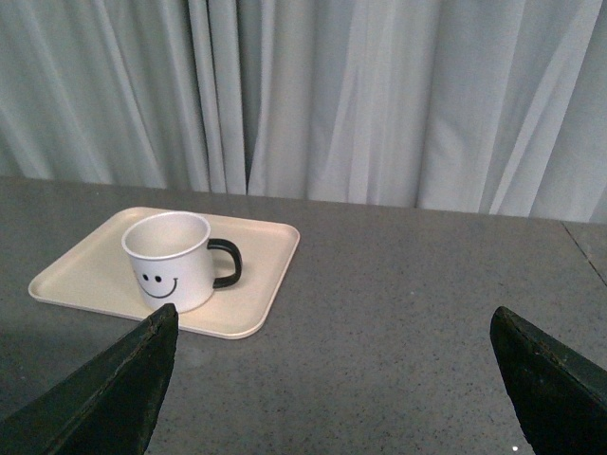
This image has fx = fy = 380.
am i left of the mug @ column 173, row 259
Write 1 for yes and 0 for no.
0
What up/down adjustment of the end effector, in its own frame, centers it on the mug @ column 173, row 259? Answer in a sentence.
The up/down move of the end effector in its own frame that lines it up with the mug @ column 173, row 259 is 14.7 centimeters down.
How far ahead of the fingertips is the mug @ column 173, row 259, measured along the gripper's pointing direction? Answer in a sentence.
The approach-axis offset between the TCP and the mug @ column 173, row 259 is 24.2 centimeters.
